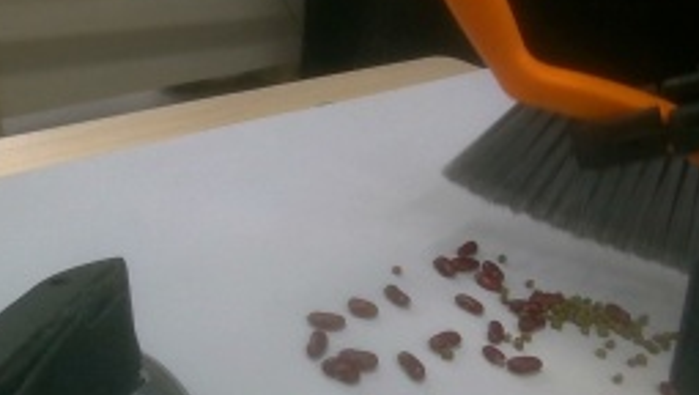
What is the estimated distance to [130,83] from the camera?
5.112 ft

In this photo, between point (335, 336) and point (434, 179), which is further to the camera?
point (434, 179)

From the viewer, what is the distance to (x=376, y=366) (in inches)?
10.03

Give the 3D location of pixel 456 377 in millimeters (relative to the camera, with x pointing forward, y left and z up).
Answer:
(254, -46, -78)

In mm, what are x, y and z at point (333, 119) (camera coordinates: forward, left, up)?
(488, 13, 62)

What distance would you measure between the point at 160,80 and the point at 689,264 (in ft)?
4.885

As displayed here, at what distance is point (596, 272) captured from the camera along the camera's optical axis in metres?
0.335

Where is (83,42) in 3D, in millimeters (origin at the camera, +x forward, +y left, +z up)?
(1435, 632, 366)

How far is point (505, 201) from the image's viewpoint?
15.39 inches

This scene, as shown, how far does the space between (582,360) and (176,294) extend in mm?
193

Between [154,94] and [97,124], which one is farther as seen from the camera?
[154,94]

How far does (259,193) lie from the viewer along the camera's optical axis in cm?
37.4

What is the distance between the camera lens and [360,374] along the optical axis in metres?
0.250

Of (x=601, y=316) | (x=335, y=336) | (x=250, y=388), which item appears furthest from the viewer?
(x=601, y=316)

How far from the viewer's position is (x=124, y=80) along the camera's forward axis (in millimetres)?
1545

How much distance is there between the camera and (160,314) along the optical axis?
0.270 metres

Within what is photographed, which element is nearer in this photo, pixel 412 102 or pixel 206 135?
pixel 206 135

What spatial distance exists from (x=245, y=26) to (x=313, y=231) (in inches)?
58.42

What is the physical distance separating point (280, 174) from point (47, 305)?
32.5cm

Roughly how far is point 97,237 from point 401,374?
7.04 inches

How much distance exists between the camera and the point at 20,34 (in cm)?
133.7

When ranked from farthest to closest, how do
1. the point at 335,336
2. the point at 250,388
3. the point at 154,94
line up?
the point at 154,94 > the point at 335,336 > the point at 250,388

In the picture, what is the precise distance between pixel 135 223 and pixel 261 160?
0.109 metres
